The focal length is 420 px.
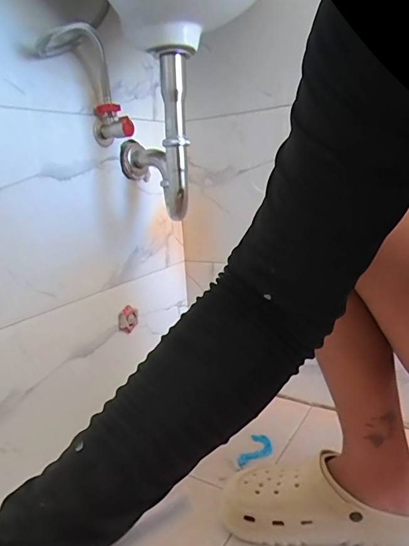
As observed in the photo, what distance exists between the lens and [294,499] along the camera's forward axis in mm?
560

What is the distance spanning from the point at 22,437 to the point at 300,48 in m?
0.809

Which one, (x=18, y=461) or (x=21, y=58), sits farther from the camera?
(x=18, y=461)

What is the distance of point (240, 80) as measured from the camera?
788mm

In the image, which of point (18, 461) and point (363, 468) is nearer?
point (363, 468)

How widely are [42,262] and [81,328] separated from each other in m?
0.134

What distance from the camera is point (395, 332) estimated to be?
475mm

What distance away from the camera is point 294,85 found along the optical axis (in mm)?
800

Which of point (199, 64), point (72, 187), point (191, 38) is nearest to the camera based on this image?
point (191, 38)

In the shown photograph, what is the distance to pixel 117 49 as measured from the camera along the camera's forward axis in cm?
66.0

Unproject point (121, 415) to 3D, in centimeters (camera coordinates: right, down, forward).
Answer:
(-5.8, 9.9, 29.5)

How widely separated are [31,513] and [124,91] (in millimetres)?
664

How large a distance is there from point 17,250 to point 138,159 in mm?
270

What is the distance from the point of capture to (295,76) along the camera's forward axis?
0.793 metres

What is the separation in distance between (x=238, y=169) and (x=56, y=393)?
1.719 feet

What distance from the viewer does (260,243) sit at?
32.0cm

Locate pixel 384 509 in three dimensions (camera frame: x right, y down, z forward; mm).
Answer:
(228, 299, 538)

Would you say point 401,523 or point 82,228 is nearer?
point 401,523

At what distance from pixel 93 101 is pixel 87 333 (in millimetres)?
381

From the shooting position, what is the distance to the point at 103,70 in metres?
0.640

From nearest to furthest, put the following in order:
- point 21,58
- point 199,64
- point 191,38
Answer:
point 21,58 < point 191,38 < point 199,64

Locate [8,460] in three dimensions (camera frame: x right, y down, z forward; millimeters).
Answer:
(-282, 270, 611)

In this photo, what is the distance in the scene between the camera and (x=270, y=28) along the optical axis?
30.44 inches
